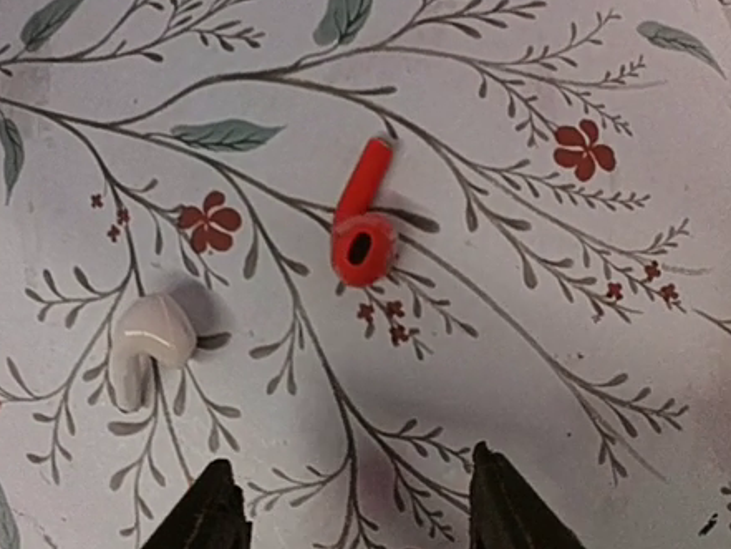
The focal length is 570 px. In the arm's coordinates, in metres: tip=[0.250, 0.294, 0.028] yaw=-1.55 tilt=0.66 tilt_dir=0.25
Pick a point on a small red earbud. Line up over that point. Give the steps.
Small red earbud: at (363, 234)
Going straight down, the gripper lands at: (373, 453)
Gap right in the picture ≈ 0.002 m
Gap up in the picture ≈ 0.047 m
Picture right, in the arm's axes = (cos(yaw), sin(yaw)) = (cos(-1.55), sin(-1.55)) = (0.021, -1.000)
Picture up, in the arm's axes = (-sin(yaw), cos(yaw)) = (1.000, 0.021)
Move = gap right · picture right + gap up · picture up = 0.002 · (0.021, -1.000) + 0.047 · (1.000, 0.021) = (0.047, -0.001) m
New position = tip + move = (0.250, 0.294) + (0.047, -0.001) = (0.297, 0.293) m
Distance to move = √(0.047² + (-0.001)²) = 0.047 m
Lined up to begin with (within 0.02 m)? 0.047 ≥ 0.02, so no
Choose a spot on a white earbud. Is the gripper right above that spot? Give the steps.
White earbud: at (156, 330)
Going straight down, the gripper lands at: (373, 453)
Gap right in the picture ≈ -0.044 m
Gap up in the picture ≈ 0.027 m
Picture right, in the arm's axes = (cos(yaw), sin(yaw)) = (cos(-1.55), sin(-1.55)) = (0.021, -1.000)
Picture up, in the arm's axes = (-sin(yaw), cos(yaw)) = (1.000, 0.021)
Move = gap right · picture right + gap up · picture up = -0.044 · (0.021, -1.000) + 0.027 · (1.000, 0.021) = (0.026, 0.045) m
New position = tip + move = (0.250, 0.294) + (0.026, 0.045) = (0.276, 0.339) m
Distance to move = √(0.026² + 0.045²) = 0.052 m
Lined up (within 0.02 m)? 0.052 ≥ 0.02, so no
